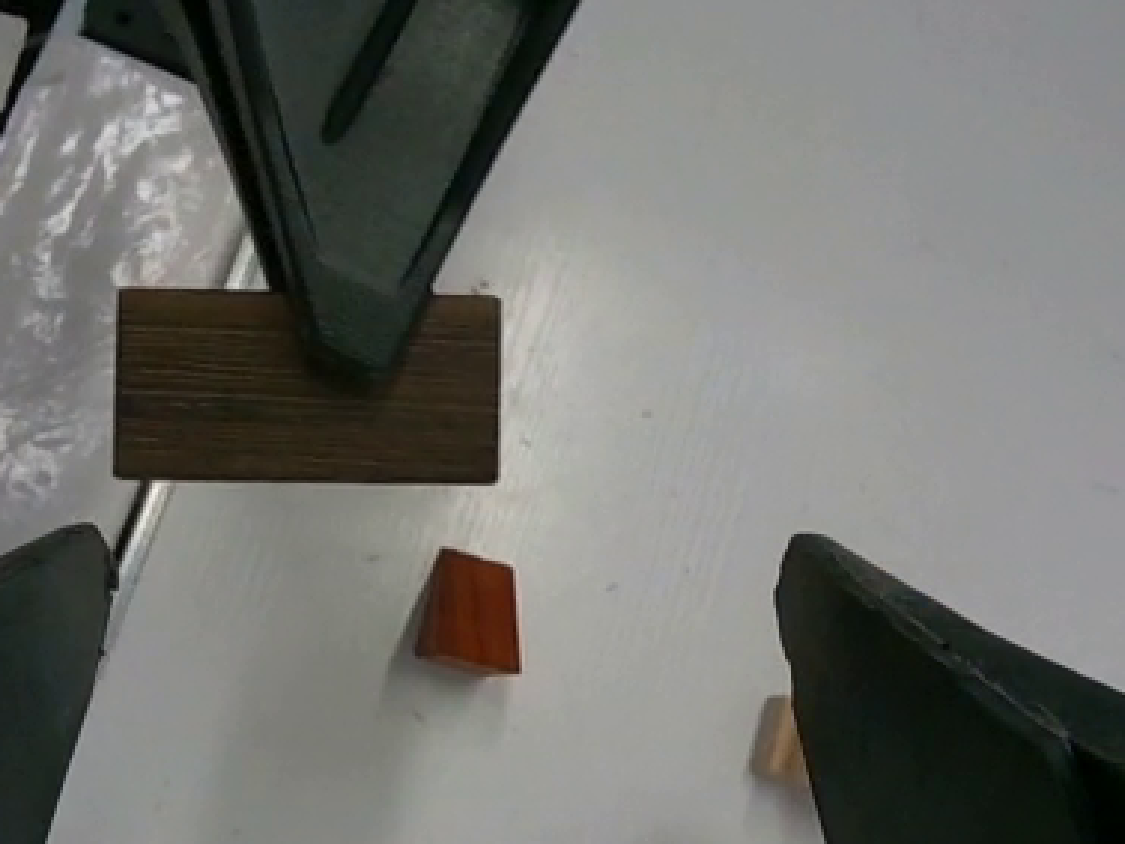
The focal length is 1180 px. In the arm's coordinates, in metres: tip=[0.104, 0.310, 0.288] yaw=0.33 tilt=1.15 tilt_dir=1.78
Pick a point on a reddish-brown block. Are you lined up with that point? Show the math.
Reddish-brown block: at (467, 633)
Spot straight below the gripper: (266, 658)
Offset right in the picture ~ 0.066 m
Offset up in the picture ~ 0.008 m
Picture right, in the arm's axes = (cos(yaw), sin(yaw)) = (cos(0.33), sin(0.33)) = (0.946, 0.324)
Picture up, in the arm's axes = (-sin(yaw), cos(yaw)) = (-0.324, 0.946)
Move = offset right * picture right + offset up * picture up = 0.066 * (0.946, 0.324) + 0.008 * (-0.324, 0.946) = (0.060, 0.029) m
New position = tip + move = (0.104, 0.310) + (0.060, 0.029) = (0.164, 0.339) m
Length of the move = sqrt(0.060**2 + 0.029**2) = 0.067 m
Lined up (within 0.02 m)? 0.067 >= 0.02, so no
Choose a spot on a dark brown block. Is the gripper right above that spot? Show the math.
Dark brown block: at (222, 395)
Spot straight below the gripper: (266, 658)
Offset right in the picture ~ -0.027 m
Offset up in the picture ~ 0.028 m
Picture right, in the arm's axes = (cos(yaw), sin(yaw)) = (cos(0.33), sin(0.33)) = (0.946, 0.324)
Picture up, in the arm's axes = (-sin(yaw), cos(yaw)) = (-0.324, 0.946)
Move = offset right * picture right + offset up * picture up = -0.027 * (0.946, 0.324) + 0.028 * (-0.324, 0.946) = (-0.035, 0.018) m
New position = tip + move = (0.104, 0.310) + (-0.035, 0.018) = (0.069, 0.328) m
Length of the move = sqrt((-0.035)**2 + 0.018**2) = 0.039 m
Lined up (within 0.02 m)? 0.039 >= 0.02, so no
